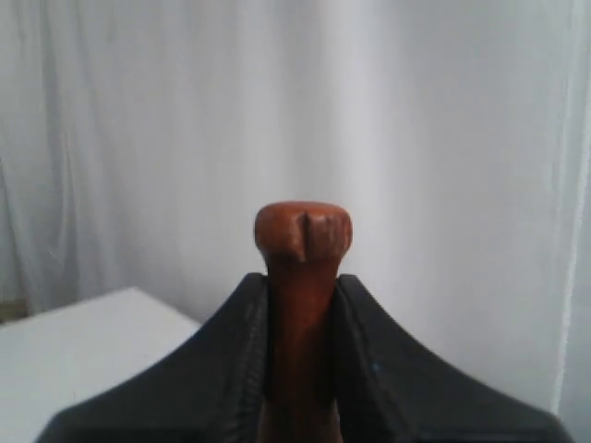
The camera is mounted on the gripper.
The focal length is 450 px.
> The spot at (213,84) vs the spot at (323,195), which is nearer the lens?
The spot at (323,195)
> whether the spot at (78,161) is farther from the viewer than the spot at (322,161)
(Y/N)
Y
> Distance from the spot at (322,161) to the spot at (473,297)?
23.5 cm
